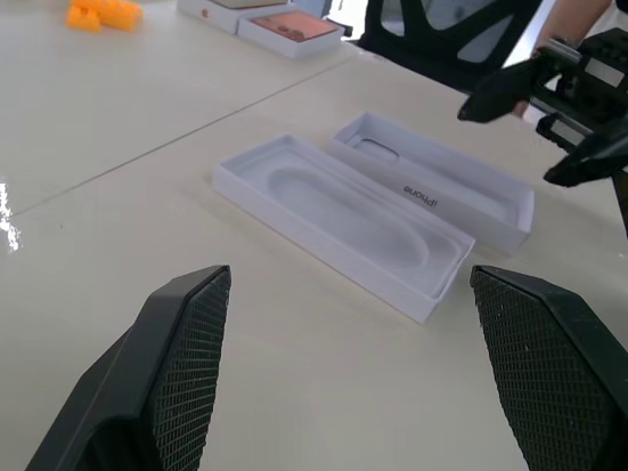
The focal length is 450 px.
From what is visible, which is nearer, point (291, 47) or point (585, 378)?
point (585, 378)

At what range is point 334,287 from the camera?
0.271 meters

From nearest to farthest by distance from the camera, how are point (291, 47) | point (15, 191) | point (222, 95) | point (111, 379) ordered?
point (111, 379) → point (15, 191) → point (222, 95) → point (291, 47)

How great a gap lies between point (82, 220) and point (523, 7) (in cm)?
136.7

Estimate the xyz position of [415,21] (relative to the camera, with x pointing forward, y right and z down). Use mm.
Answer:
(1333, 301, -637)

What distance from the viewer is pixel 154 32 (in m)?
0.503

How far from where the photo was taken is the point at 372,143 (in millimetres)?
438

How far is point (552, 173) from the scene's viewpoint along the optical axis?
25.5 cm

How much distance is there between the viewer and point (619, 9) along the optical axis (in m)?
0.254

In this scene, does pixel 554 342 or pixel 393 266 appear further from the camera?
pixel 393 266

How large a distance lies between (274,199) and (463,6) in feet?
4.083

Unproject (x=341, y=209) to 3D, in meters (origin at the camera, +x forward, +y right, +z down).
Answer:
(0.333, 0.020, -0.019)

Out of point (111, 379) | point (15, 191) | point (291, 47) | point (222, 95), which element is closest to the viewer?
point (111, 379)

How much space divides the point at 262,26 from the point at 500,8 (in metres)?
0.986

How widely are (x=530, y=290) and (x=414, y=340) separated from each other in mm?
183

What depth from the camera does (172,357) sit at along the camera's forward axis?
66 mm

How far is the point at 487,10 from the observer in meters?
1.271

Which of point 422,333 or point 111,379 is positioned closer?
point 111,379

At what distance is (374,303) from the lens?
0.886 feet

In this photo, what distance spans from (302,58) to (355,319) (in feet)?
1.413

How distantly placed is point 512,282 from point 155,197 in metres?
0.243

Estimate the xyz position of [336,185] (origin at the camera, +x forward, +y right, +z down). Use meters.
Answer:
(0.357, 0.018, -0.039)

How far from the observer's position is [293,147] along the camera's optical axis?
37.7 centimetres
